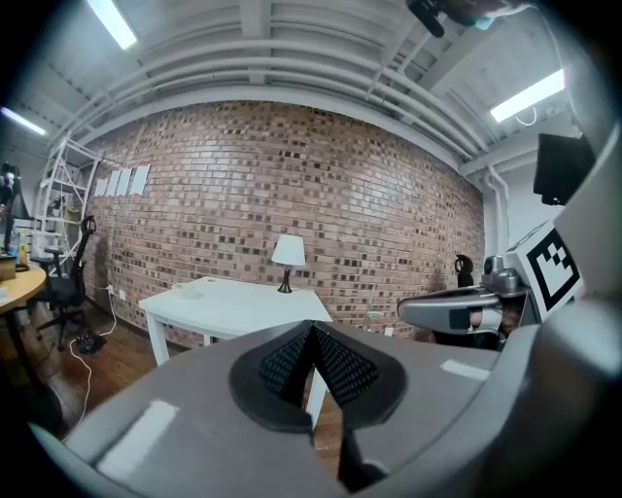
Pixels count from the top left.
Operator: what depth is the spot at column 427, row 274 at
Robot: 122.7 centimeters.
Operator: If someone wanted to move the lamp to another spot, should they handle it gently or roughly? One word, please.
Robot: Gently
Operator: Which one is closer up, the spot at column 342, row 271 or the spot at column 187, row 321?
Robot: The spot at column 187, row 321.
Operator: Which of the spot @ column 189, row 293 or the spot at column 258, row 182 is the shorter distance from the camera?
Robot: The spot @ column 189, row 293.
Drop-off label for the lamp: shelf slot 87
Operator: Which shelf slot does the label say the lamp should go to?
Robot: Slot 87
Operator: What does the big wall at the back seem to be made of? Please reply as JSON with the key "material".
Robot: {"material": "brick"}
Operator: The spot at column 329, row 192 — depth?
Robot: 107.3 centimeters.
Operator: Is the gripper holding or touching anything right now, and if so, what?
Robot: Nothing, it's empty
